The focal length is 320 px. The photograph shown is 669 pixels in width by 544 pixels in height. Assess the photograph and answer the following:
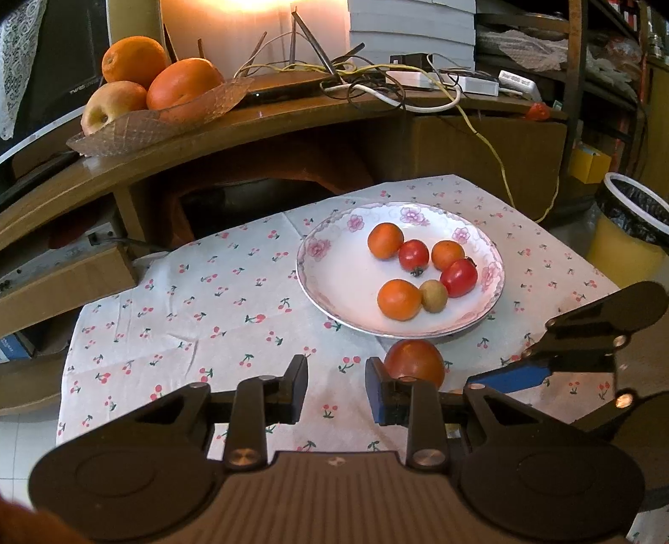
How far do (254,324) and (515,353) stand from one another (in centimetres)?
21.9

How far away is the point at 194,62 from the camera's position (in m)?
0.254

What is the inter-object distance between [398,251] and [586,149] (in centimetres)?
104.5

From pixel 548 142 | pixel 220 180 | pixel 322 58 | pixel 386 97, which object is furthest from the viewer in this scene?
pixel 548 142

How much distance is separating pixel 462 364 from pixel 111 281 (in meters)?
0.364

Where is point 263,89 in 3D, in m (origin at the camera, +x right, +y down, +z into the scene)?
(-0.104, -0.273, 0.405)

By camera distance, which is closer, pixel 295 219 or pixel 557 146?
pixel 295 219

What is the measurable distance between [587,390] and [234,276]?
34.4 centimetres

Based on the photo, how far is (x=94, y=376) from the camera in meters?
0.215

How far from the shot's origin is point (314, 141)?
1.604 feet

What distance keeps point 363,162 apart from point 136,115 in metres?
0.464

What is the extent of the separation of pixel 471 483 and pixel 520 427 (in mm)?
26

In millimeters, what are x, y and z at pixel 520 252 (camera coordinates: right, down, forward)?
(208, -24, 309)

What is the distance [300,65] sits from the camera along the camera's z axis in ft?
1.665

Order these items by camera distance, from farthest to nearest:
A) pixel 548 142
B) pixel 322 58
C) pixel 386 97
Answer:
pixel 548 142 > pixel 322 58 > pixel 386 97

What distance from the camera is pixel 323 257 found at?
29.9 centimetres

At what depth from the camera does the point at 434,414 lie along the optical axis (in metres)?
0.075

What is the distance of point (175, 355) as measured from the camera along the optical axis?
23.8cm

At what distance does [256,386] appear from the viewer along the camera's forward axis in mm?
94

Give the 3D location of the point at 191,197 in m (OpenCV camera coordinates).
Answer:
(-0.196, -0.105, 0.396)

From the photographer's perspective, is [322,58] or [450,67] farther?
[450,67]

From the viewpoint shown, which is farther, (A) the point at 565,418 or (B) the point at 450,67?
(B) the point at 450,67

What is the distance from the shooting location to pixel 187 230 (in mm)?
386
